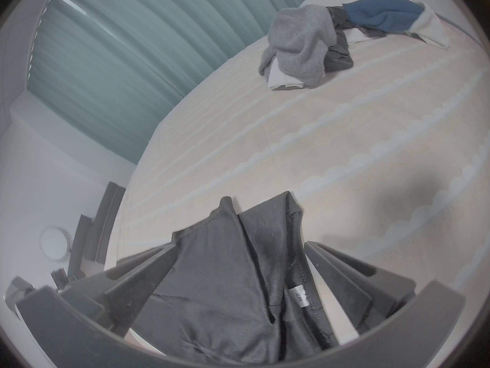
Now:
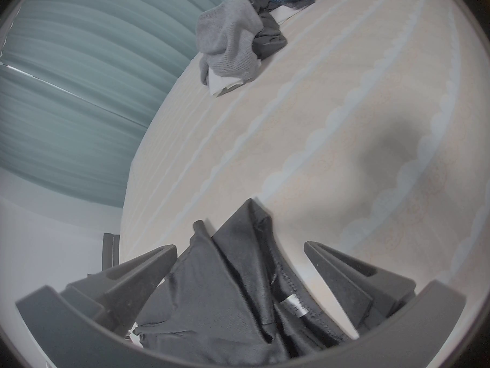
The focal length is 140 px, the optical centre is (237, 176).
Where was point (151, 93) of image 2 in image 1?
[198, 65]
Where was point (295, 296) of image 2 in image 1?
[303, 287]
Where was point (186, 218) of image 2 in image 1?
[212, 191]
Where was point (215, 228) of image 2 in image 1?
[242, 208]
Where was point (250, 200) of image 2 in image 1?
[288, 193]
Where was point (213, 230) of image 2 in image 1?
[240, 209]
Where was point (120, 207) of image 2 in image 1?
[133, 163]
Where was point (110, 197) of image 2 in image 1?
[125, 149]
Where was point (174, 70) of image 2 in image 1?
[227, 50]
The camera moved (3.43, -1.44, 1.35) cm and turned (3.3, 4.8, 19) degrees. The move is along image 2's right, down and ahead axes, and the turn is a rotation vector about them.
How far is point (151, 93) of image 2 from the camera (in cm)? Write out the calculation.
Same point in image 1: (198, 65)
Lens distortion: too large to triangulate
Depth by eye ≈ 107.1 cm
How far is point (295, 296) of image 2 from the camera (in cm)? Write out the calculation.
Same point in image 1: (303, 287)
Lens distortion: too large to triangulate
Depth by eye ≈ 8.5 cm
